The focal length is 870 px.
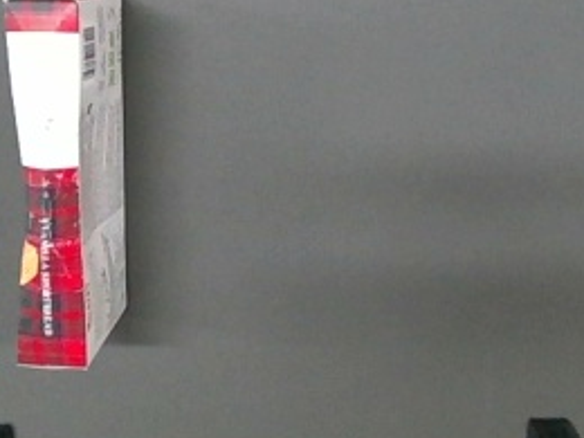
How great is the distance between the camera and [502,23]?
0.521 metres

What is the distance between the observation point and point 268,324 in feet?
1.893

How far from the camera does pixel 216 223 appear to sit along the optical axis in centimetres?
56.1

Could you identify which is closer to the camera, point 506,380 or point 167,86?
point 167,86

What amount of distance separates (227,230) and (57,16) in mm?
186

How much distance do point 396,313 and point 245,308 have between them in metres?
0.098

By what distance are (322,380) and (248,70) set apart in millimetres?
210

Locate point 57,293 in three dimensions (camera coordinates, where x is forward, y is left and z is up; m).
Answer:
(0.471, 0.124, -0.039)

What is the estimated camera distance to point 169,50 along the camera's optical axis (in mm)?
533

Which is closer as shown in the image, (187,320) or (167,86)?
(167,86)

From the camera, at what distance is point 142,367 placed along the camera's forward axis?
1.927 ft

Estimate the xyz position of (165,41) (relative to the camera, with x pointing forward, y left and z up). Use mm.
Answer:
(532, 77, 109)

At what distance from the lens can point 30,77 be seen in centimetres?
43.9

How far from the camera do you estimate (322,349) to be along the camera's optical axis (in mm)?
580

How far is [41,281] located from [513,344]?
301 millimetres

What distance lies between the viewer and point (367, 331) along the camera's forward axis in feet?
1.890

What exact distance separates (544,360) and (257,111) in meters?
0.250

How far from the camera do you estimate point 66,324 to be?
47.6 centimetres

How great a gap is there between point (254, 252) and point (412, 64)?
0.156 meters

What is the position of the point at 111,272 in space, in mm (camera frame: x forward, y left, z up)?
(526, 107, -31)
